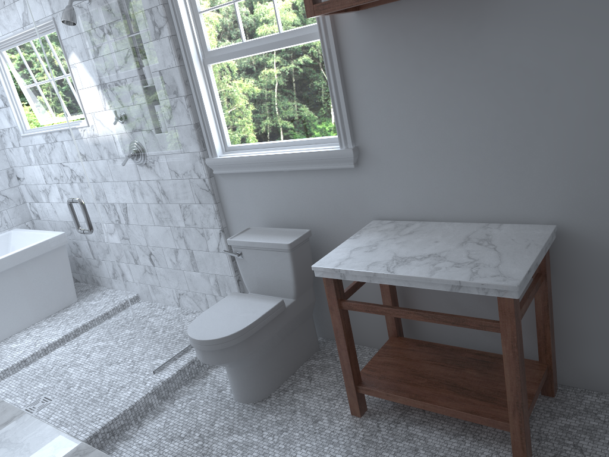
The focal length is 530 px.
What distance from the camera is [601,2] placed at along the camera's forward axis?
1734 mm

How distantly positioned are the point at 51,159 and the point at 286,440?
4660 mm

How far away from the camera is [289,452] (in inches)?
89.5

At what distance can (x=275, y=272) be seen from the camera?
2757mm

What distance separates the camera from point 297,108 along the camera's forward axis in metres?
14.4

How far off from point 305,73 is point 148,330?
10584 millimetres

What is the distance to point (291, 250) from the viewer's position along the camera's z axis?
8.66ft

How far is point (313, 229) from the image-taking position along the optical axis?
2.85m

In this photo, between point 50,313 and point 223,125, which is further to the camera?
point 50,313

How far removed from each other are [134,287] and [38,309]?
3.04 feet

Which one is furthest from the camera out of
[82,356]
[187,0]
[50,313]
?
[50,313]

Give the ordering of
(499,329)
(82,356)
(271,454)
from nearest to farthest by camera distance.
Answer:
(499,329) → (271,454) → (82,356)

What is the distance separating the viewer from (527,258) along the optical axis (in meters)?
1.85

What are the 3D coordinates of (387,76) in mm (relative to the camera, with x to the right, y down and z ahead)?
(357, -654, 2270)

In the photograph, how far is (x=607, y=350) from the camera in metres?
2.15

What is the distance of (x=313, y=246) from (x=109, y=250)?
135 inches

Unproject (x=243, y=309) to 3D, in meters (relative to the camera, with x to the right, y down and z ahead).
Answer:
(-0.30, 0.40, 2.63)

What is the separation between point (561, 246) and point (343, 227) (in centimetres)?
103

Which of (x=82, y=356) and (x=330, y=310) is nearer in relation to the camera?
(x=330, y=310)

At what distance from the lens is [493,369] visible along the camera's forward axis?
7.43 feet

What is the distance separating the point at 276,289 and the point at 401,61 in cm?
130

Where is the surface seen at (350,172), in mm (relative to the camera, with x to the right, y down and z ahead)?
(224, -273, 2566)
